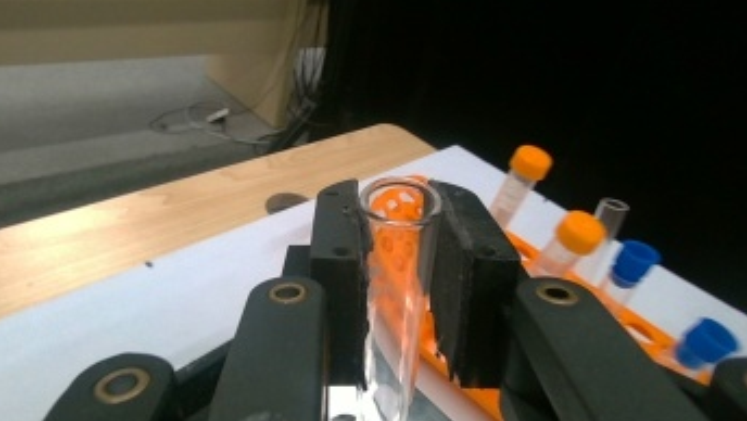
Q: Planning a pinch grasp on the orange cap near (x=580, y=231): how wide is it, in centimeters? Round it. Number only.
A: 2
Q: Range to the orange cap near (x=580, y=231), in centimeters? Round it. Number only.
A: 23
